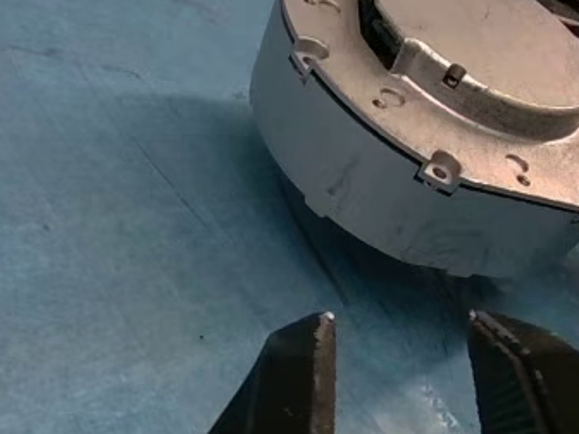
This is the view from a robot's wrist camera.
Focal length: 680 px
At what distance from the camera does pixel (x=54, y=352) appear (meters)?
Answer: 0.112m
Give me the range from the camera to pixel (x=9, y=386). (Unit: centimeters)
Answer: 10.3cm
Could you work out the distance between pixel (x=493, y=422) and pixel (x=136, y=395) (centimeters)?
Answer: 6.0cm
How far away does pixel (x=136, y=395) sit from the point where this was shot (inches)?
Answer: 4.5in
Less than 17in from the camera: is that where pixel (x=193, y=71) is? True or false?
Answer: True
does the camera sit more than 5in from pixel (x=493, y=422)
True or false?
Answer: False
